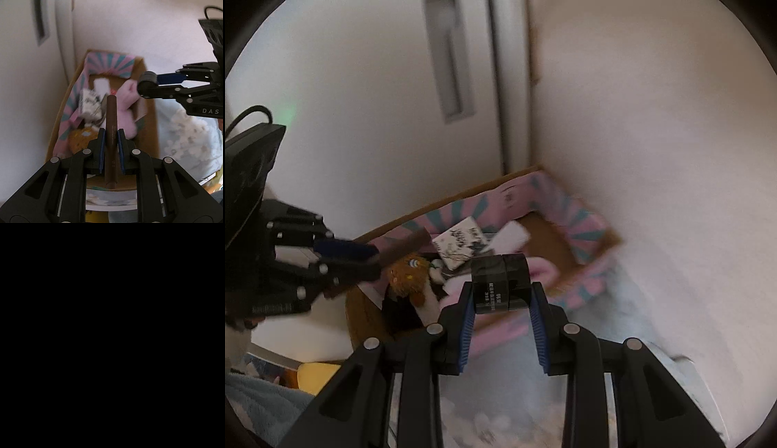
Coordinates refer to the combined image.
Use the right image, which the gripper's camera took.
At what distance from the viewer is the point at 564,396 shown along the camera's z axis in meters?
0.233

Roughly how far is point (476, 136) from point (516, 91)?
94 millimetres

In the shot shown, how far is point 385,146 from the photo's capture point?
252mm

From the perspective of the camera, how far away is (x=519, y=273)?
11.8 cm

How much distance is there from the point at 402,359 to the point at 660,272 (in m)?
0.286

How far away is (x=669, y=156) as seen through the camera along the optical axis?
15.0cm

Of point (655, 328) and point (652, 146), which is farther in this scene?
point (655, 328)

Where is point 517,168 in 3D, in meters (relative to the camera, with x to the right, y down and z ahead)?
(0.033, -0.118, 0.367)

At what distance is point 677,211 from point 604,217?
127 millimetres

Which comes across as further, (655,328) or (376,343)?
(655,328)

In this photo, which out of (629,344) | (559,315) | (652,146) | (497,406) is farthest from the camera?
(497,406)

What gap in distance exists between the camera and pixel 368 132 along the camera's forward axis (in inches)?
8.77

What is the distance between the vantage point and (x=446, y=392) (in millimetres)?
246

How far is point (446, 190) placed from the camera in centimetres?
36.1

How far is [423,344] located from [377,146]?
28.3 cm

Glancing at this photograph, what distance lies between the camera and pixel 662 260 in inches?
8.04

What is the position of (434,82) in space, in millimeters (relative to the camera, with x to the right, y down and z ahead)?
(-83, -197, 214)
